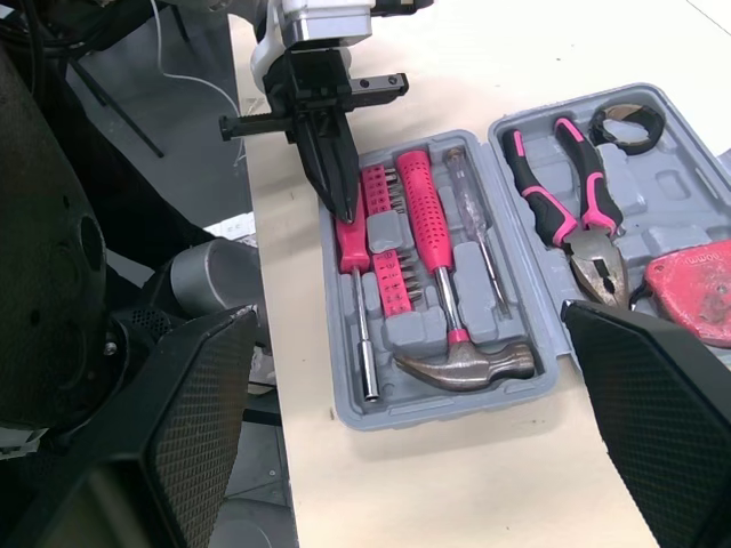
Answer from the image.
In the comparison between the tool case at pixel x=457, y=401 and the hammer at pixel x=432, y=246, the closer to the camera is the tool case.
The distance separating the tool case at pixel x=457, y=401 and the hammer at pixel x=432, y=246 is roughly 93 mm.
From the camera's viewpoint, the farther of point x=486, y=457 and point x=346, y=234 is point x=346, y=234.
